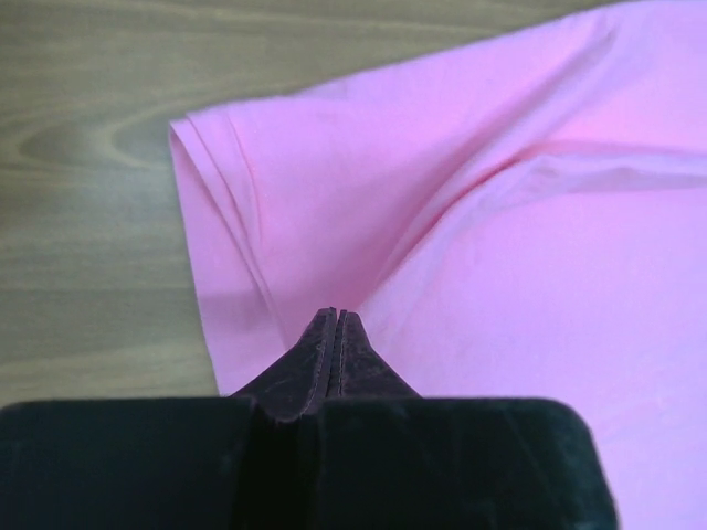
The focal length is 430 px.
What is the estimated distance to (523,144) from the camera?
21.1 centimetres

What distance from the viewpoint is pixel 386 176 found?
0.202 m

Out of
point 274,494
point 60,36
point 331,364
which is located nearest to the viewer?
point 274,494

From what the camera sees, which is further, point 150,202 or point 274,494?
point 150,202

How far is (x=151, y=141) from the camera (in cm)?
18.2

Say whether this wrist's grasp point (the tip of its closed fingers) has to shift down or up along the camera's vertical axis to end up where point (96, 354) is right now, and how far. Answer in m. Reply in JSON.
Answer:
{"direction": "down", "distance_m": 0.021}

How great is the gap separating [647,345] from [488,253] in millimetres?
119

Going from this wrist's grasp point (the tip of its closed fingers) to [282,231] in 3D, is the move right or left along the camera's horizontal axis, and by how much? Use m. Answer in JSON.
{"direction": "left", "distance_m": 0.028}

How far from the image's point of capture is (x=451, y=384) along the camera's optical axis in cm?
23.0

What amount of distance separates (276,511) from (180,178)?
0.166 metres

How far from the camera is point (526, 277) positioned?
22.8 cm

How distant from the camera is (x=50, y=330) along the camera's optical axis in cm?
18.6

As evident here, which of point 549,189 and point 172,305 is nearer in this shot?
point 172,305

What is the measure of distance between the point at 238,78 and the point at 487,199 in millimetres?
127

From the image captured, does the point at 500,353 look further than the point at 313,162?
Yes

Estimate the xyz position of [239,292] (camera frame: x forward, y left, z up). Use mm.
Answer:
(200, 54, -10)

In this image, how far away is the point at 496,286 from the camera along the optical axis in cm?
22.5

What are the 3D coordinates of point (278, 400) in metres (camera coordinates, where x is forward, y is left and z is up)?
(0.074, 0.013, -0.022)

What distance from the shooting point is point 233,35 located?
182mm

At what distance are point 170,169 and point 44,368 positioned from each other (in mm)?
104

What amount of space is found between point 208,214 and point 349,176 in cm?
6.6

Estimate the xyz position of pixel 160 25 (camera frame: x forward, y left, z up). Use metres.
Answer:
(0.176, 0.080, 0.101)

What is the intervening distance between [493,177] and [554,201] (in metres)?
0.041

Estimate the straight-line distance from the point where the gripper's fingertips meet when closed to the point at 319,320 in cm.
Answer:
2.1

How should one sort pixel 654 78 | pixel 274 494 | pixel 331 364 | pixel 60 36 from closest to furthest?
pixel 274 494
pixel 331 364
pixel 60 36
pixel 654 78

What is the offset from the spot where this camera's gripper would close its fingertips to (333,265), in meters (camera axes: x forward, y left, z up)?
(0.056, 0.005, 0.019)

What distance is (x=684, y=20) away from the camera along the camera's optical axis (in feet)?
0.712
